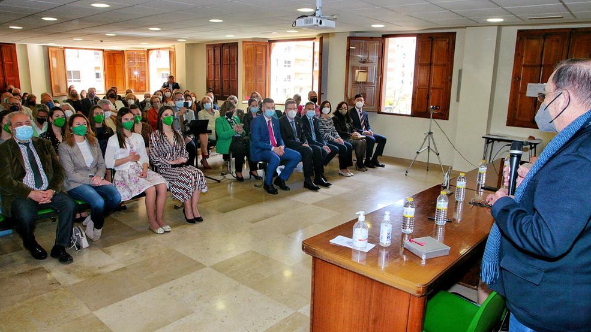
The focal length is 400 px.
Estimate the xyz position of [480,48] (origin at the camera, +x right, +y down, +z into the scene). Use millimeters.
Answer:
(3334, -2108, 7276)

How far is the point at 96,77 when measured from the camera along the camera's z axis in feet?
49.6

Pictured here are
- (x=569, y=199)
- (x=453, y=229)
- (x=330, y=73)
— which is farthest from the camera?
(x=330, y=73)

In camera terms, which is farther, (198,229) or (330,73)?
(330,73)

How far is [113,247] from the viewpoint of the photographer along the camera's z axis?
400cm

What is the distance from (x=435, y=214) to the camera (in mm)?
2691

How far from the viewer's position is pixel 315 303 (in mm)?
2209

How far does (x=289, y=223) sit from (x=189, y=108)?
4509 mm

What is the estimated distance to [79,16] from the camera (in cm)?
674

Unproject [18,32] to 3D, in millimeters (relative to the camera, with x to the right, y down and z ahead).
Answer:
(-6285, -3030, 9184)

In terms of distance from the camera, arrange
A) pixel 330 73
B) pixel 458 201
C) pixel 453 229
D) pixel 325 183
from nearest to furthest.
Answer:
pixel 453 229
pixel 458 201
pixel 325 183
pixel 330 73

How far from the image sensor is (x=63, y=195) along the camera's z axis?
3789 mm

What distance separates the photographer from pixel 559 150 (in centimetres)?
146

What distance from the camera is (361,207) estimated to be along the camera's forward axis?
5.50 meters

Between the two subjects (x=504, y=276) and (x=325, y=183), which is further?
(x=325, y=183)

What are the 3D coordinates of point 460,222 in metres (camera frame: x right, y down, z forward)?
(1.09, 0.37, 2.65)

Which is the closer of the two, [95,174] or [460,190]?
[460,190]

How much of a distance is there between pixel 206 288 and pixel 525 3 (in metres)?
4.94

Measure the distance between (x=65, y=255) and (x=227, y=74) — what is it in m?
8.72

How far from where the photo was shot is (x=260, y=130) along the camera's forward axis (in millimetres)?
6247

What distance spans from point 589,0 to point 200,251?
16.9ft

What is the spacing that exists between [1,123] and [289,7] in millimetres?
3775

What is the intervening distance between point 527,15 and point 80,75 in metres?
14.3
